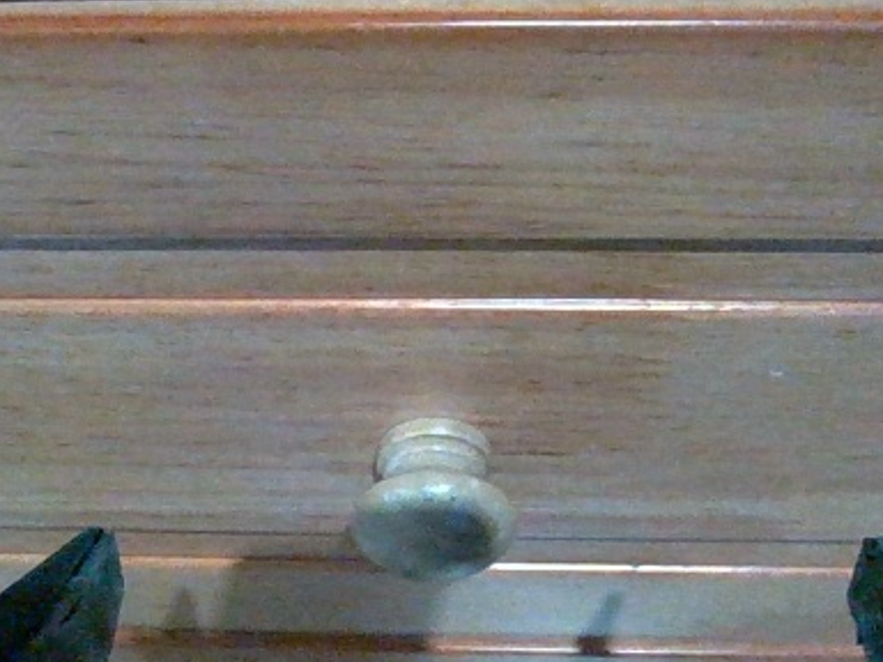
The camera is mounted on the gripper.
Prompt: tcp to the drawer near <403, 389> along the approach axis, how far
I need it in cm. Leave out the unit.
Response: 2.4

